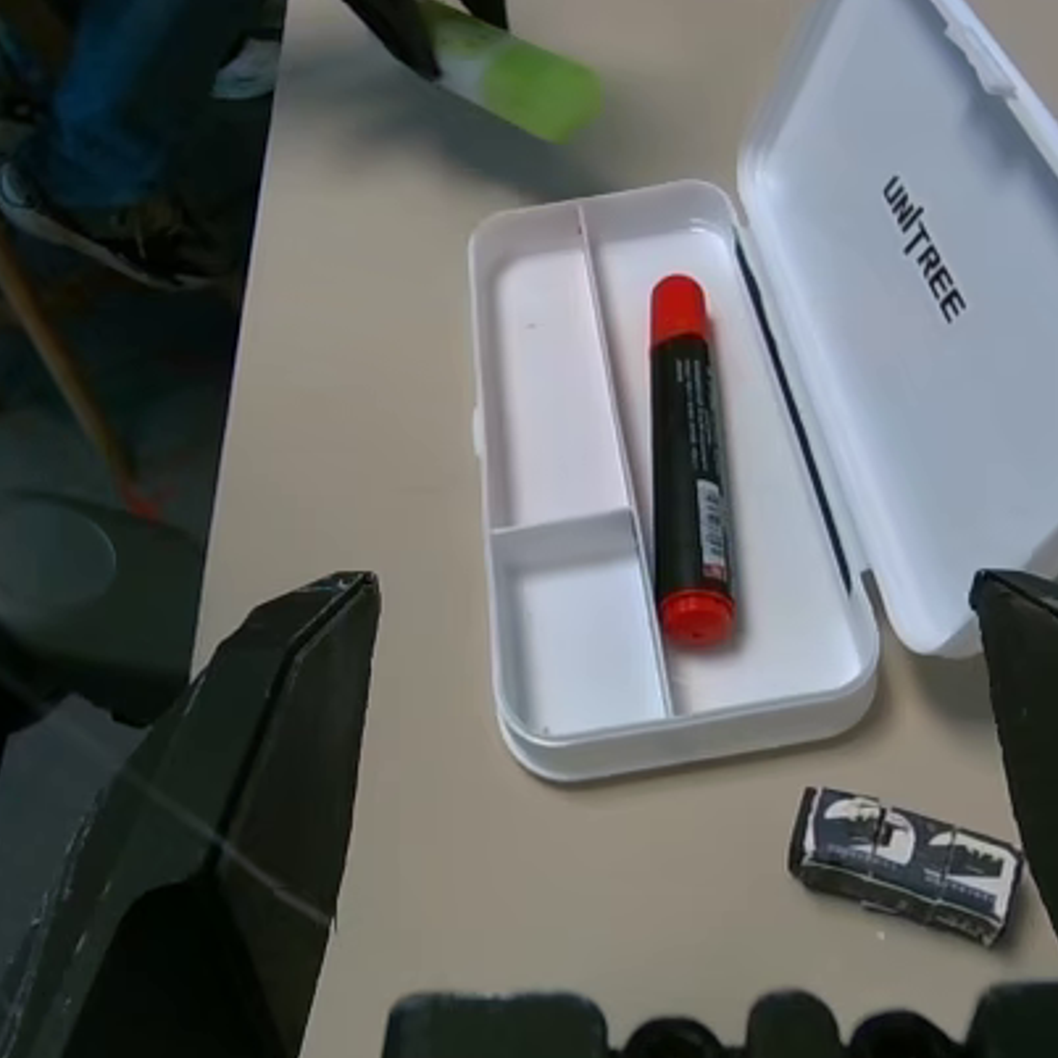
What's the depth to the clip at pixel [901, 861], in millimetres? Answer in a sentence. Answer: The clip at pixel [901, 861] sits 186 millimetres from the camera.
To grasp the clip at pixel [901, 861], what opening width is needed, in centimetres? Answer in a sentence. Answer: The clip at pixel [901, 861] measures 1.9 centimetres across.
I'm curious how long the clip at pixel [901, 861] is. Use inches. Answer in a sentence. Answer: The real-world length of the clip at pixel [901, 861] comes to approximately 1.5 inches.
